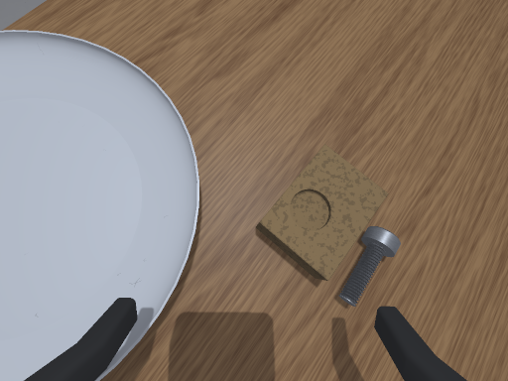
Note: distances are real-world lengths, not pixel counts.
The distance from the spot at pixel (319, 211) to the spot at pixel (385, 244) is 2 inches.
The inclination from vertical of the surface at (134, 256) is 78 deg.
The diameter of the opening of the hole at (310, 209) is 1 inch.
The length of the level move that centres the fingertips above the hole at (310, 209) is 3 inches.
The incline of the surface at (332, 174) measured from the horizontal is 0 deg.
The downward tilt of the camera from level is 74 deg.
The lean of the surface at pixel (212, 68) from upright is 90 deg.
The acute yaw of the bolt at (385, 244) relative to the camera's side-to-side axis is 53 deg.
